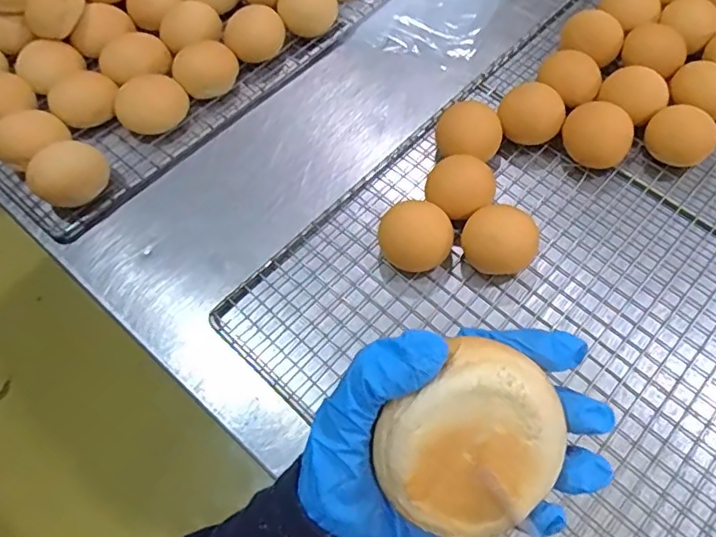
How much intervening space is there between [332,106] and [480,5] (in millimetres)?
257

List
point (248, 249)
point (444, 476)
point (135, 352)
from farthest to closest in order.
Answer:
point (135, 352) > point (248, 249) > point (444, 476)

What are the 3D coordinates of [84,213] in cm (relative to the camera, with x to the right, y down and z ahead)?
(-29.9, -6.1, 66.3)

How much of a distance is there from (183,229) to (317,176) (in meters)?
0.159

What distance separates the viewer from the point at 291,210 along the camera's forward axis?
64.0cm

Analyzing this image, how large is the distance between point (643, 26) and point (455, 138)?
289 mm

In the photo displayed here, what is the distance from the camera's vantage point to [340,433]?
8.60 inches

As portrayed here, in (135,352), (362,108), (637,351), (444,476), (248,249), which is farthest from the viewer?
(135,352)

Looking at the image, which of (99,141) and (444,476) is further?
(99,141)

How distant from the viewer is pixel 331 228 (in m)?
0.626

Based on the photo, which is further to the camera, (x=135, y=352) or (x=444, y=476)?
(x=135, y=352)

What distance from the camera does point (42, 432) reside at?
1.767 metres

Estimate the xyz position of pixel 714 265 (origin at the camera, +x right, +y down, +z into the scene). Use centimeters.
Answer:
(37.6, -0.3, 55.2)

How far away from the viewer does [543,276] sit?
572 mm

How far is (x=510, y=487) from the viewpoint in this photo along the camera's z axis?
8.35 inches

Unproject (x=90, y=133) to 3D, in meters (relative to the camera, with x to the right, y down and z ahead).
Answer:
(-0.317, -0.161, 0.718)

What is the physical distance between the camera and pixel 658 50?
25.41 inches

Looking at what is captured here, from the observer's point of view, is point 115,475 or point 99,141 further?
point 115,475

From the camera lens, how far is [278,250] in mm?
615

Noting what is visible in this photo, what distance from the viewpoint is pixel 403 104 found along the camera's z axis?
704 mm

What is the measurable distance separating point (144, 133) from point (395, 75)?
12.51 inches

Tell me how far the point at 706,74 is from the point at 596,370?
1.260ft

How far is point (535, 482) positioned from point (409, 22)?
691mm
